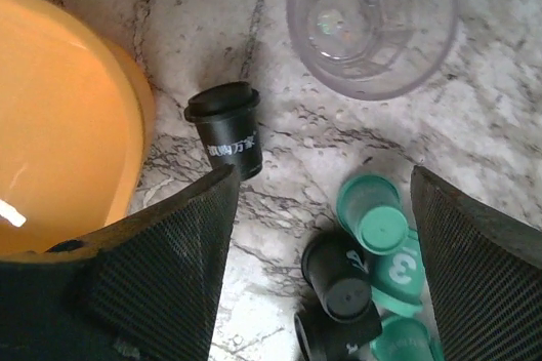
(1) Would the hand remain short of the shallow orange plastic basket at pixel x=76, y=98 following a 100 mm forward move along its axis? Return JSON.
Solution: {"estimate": false}
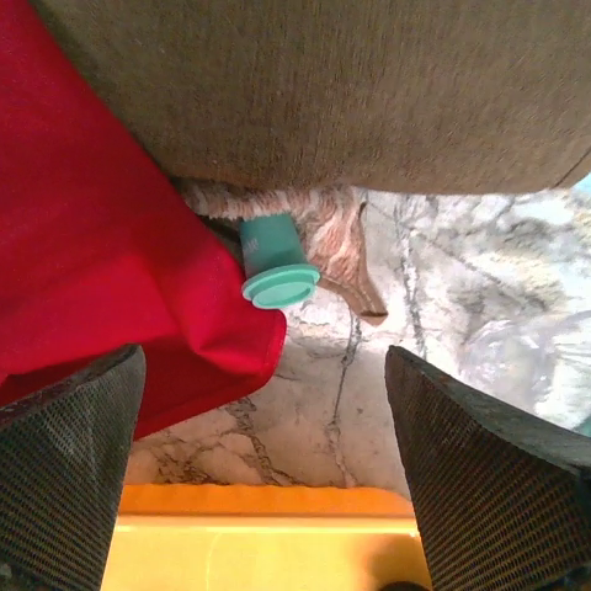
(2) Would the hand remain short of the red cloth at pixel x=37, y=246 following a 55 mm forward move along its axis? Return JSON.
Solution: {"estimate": false}
